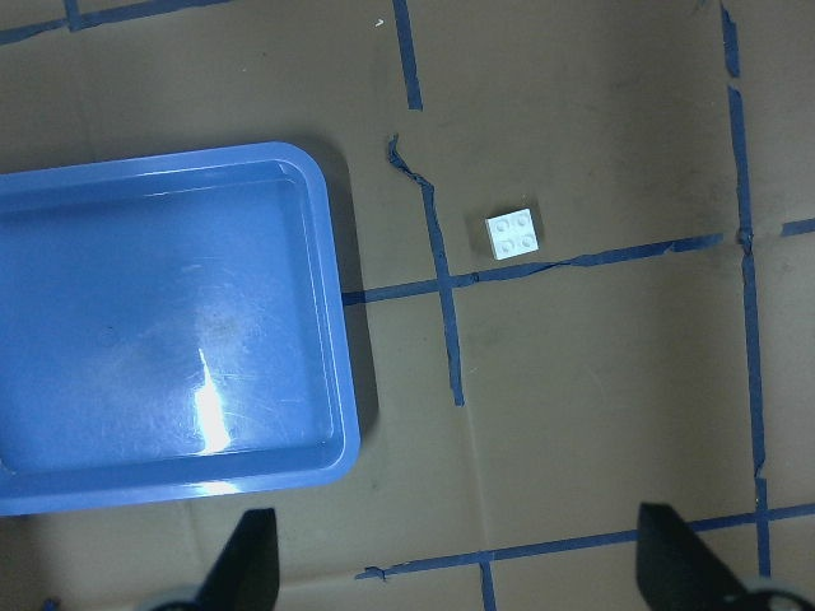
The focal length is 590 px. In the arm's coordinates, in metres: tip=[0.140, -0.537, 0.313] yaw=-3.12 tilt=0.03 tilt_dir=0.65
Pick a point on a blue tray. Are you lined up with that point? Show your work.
Blue tray: pixel (173, 350)
Where the gripper would land: (435, 334)
Gap right in the picture ≈ -0.213 m
Gap up in the picture ≈ -0.009 m
Picture right, in the arm's axes = (cos(yaw), sin(yaw)) = (cos(-3.12), sin(-3.12)) = (-1.000, -0.022)
Picture up, in the arm's axes = (-sin(yaw), cos(yaw)) = (0.022, -1.000)
Move = gap right · picture right + gap up · picture up = -0.213 · (-1.000, -0.022) + (-0.009) · (0.022, -1.000) = (0.213, 0.014) m
Target = tip + move = (0.140, -0.537) + (0.213, 0.014) = (0.353, -0.523) m
Length of the move = √(0.213² + 0.014²) = 0.213 m
Lined up (within 0.02 m)? 0.213 ≥ 0.02, so no
